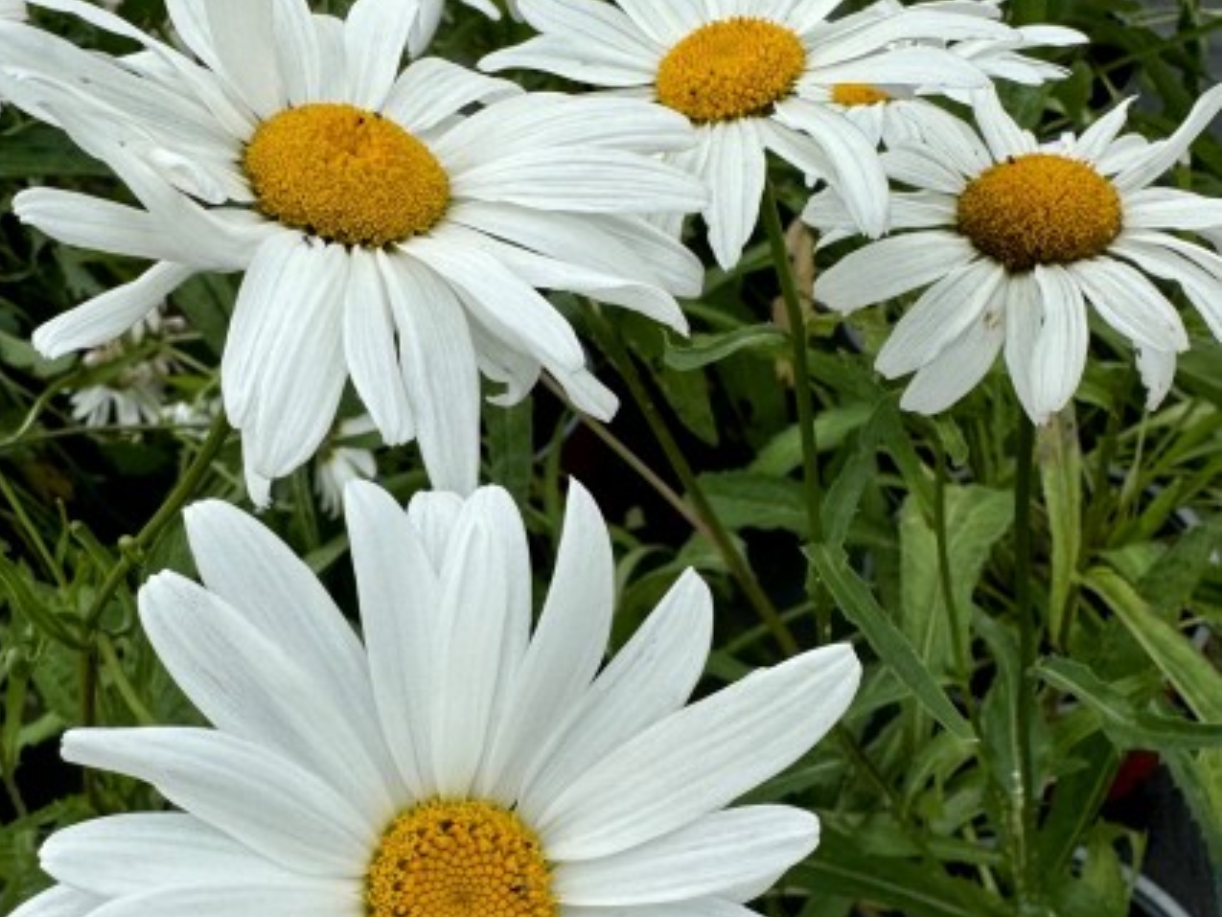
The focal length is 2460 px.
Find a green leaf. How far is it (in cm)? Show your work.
Location: (884, 636)
Opposite edges: (815, 544), (964, 737)
Size in the image = √((964 − 815)² + (737 − 544)²) = 244 px
Physical size ≈ 3.8 cm
Distance from the camera = focal length × physical size ÷ size in the image = 2460 × 3.8 ÷ 244 = 38.3 cm
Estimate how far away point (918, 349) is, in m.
0.392
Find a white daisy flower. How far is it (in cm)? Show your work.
Location: (751, 58)
Opposite edges: (487, 58), (981, 81)
Size in the image = √((981 − 487)² + (81 − 58)²) = 495 px
Physical size ≈ 8.1 cm
Distance from the camera = focal length × physical size ÷ size in the image = 2460 × 8.1 ÷ 495 = 40.3 cm
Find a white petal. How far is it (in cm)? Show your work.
Location: (700, 757)
Opposite edges: (547, 843), (858, 665)
Size in the image = √((858 − 547)² + (843 − 665)²) = 358 px
Physical size ≈ 4.7 cm
Distance from the camera = focal length × physical size ÷ size in the image = 2460 × 4.7 ÷ 358 = 32.3 cm
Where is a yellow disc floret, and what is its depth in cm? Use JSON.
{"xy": [461, 904], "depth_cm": 32.4}
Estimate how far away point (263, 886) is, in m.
0.310
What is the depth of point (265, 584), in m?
0.316
